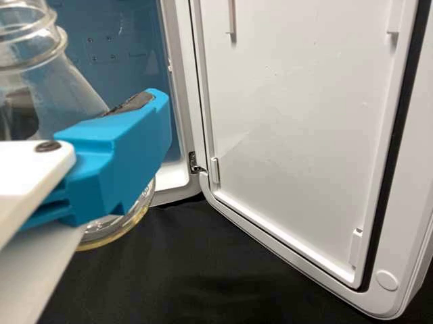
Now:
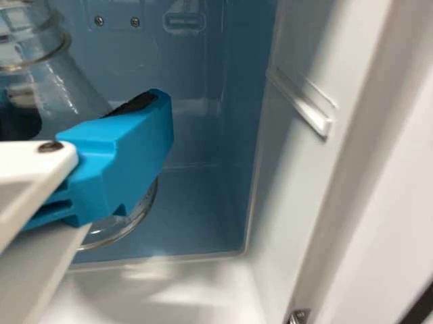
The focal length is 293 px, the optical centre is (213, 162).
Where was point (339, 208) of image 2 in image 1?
[183, 96]
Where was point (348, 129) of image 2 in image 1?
[173, 66]
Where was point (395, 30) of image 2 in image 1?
[172, 37]
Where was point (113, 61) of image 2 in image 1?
[104, 78]
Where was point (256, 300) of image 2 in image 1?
[183, 169]
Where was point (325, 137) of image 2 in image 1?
[171, 72]
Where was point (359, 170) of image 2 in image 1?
[182, 80]
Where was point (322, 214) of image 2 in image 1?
[179, 100]
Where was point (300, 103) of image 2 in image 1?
[168, 66]
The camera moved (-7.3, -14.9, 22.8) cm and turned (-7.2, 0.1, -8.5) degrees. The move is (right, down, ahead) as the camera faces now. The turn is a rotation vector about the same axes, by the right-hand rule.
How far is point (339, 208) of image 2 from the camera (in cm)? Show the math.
Match in image 1: (183, 96)
Lens distortion: small
Without the rotation = (183, 96) rotated by (7.2, -0.1, 8.5) degrees = (195, 52)
Shift in y = 52 - 208 = -156 px
Pixels from centre = 52 - 162 = -110 px
Depth = (focal length × move down - pixels from centre × move ahead) / shift = (293 × (-14.9) - (-110) × 22.8) / (-156) = (-4365.7 - (-2508)) / (-156) = -1857.7 / (-156) = 11.9 cm
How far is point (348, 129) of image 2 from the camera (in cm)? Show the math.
Match in image 1: (173, 66)
Lens distortion: small
Without the rotation = (173, 66) rotated by (7.2, -0.1, 8.5) degrees = (189, 18)
Shift in x = 189 - 348 = -159 px
Pixels from centre = 189 - 213 = -24 px
Depth = (focal length × move right - pixels from centre × move ahead) / shift = (293 × (-7.3) - (-24) × 22.8) / (-159) = (-2138.9 - (-547.2)) / (-159) = -1591.7 / (-159) = 10.0 cm
